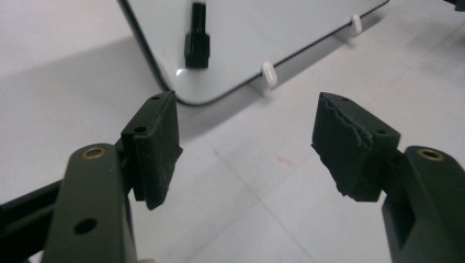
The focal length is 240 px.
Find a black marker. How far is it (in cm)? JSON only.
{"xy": [195, 47], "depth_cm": 16.6}
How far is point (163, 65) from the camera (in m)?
0.164
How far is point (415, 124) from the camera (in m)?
0.246
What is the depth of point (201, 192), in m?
0.174
